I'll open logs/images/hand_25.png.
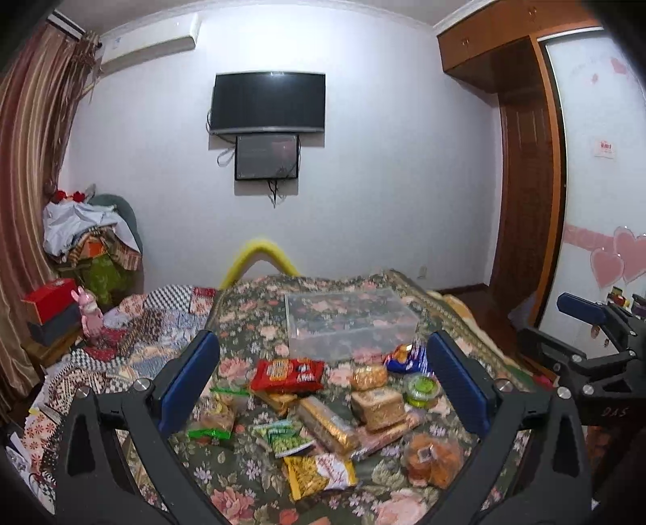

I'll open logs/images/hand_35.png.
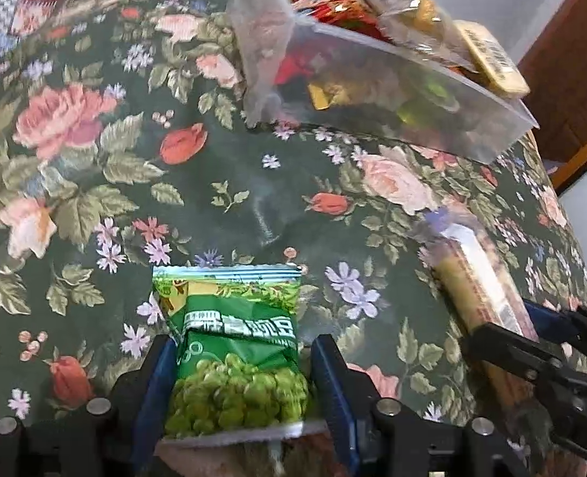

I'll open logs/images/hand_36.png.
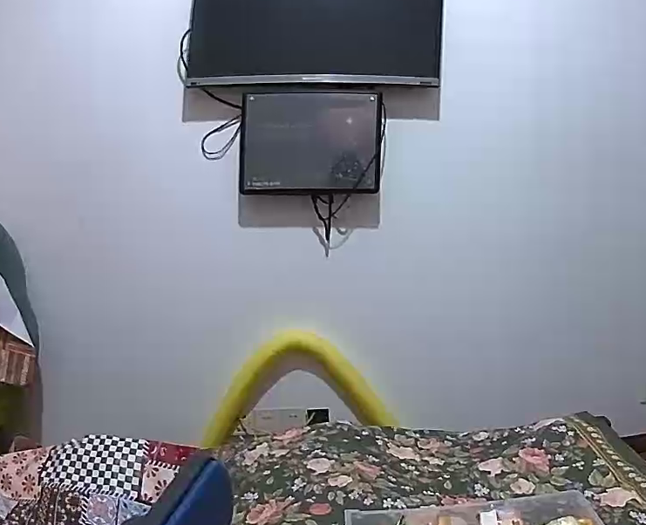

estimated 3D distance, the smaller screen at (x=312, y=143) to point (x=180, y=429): 95.9 cm
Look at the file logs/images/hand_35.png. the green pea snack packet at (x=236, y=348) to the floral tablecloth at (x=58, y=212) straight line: 10.9 cm
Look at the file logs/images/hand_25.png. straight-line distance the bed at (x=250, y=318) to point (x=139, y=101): 175.5 cm
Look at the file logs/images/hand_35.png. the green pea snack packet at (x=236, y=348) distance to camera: 10.3 cm
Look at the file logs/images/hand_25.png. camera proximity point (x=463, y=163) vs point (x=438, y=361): point (x=438, y=361)
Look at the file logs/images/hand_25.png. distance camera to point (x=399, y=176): 166.4 cm
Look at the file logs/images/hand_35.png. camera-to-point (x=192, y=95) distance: 18.5 cm
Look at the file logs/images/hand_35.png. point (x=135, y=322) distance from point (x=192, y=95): 14.0 cm
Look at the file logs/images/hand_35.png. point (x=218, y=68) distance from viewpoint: 19.9 cm
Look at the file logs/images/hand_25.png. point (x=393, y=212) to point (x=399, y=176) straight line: 26.8 cm
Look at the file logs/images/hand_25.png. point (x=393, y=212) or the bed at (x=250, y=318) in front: the bed at (x=250, y=318)
